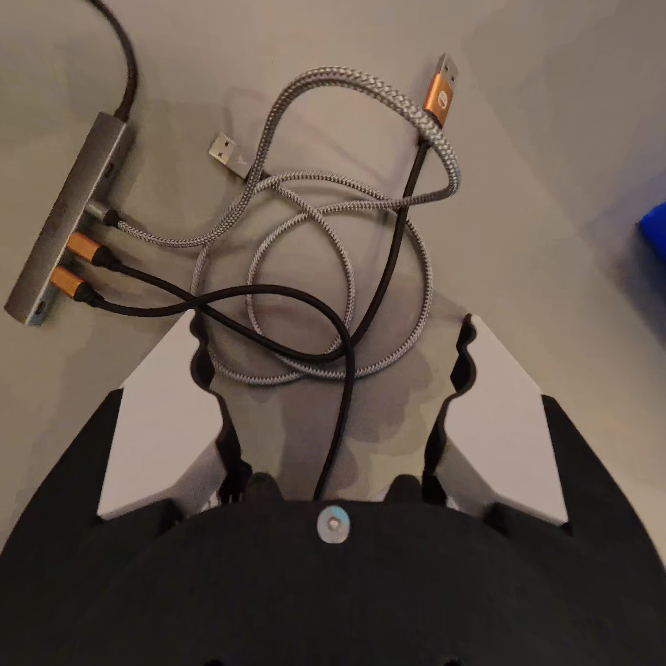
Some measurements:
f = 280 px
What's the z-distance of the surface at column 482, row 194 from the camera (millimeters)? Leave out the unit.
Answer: 144
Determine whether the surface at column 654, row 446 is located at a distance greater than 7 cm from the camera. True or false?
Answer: True
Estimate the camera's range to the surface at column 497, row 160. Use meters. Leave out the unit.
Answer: 0.143
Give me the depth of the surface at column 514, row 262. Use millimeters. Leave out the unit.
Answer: 144
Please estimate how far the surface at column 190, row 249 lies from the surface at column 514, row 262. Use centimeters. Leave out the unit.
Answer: 17.4
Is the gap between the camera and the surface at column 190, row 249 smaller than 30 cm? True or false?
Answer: True
